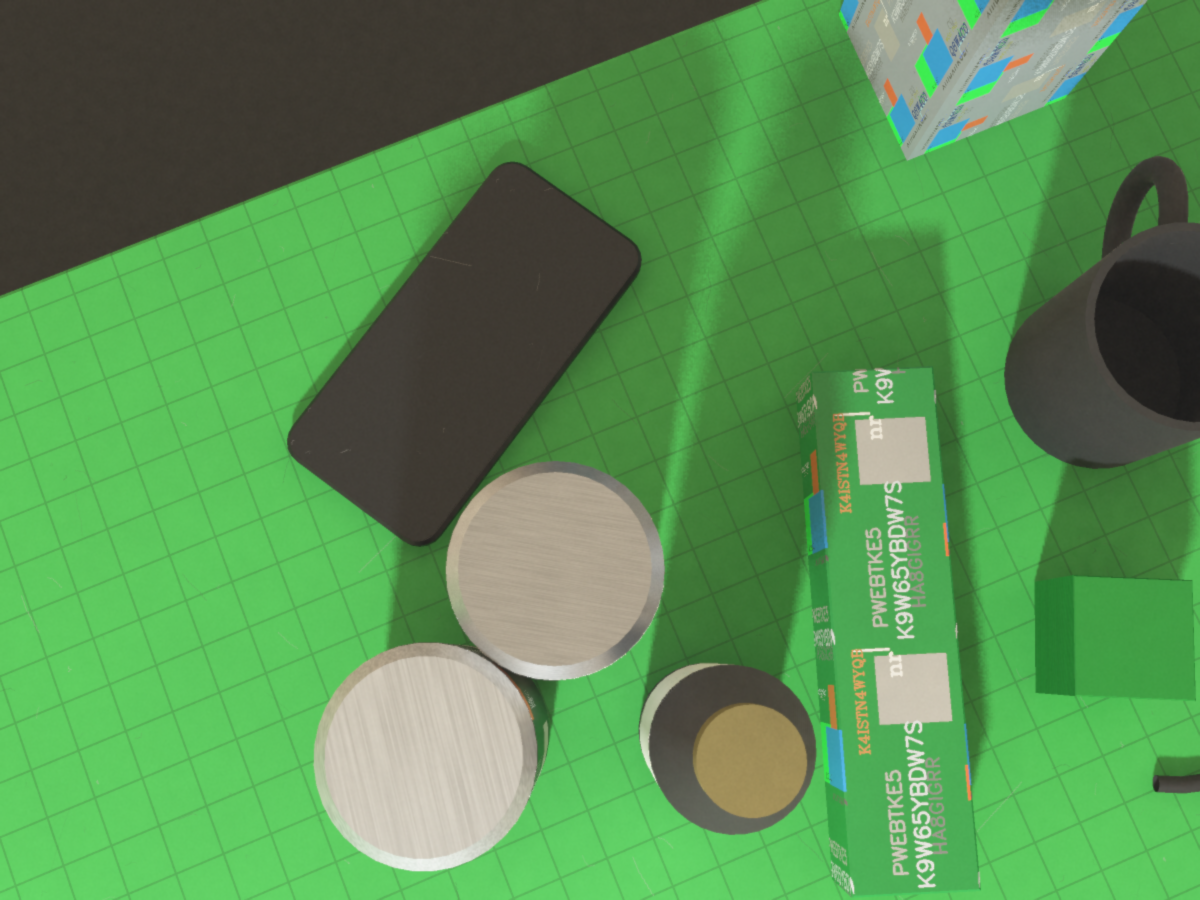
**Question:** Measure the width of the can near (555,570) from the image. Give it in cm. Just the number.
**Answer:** 6.5

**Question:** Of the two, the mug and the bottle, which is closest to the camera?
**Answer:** bottle

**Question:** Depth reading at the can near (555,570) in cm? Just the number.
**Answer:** 39.3

